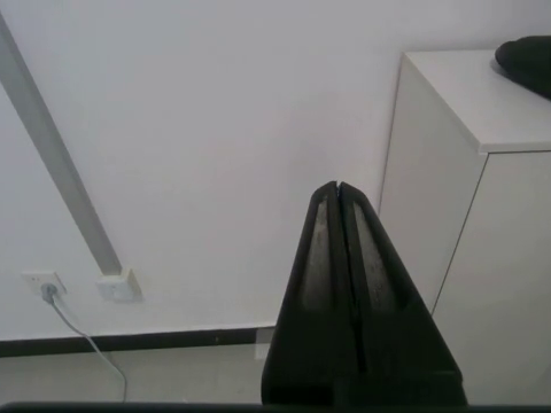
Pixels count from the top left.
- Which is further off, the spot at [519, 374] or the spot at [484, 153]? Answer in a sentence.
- The spot at [519, 374] is more distant.
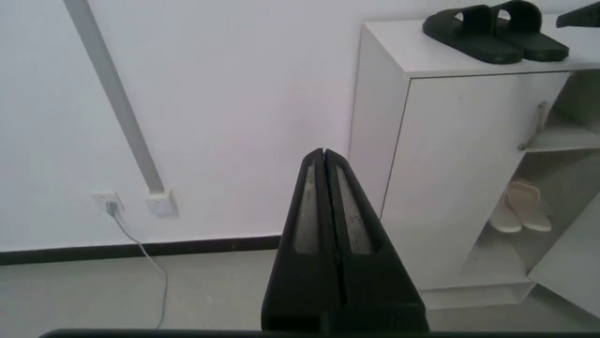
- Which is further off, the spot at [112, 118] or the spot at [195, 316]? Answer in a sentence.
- The spot at [195, 316] is more distant.
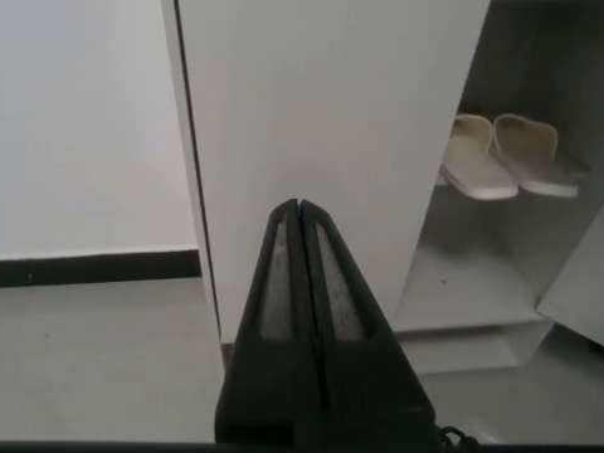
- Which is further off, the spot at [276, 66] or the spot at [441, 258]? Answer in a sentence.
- The spot at [441, 258] is more distant.
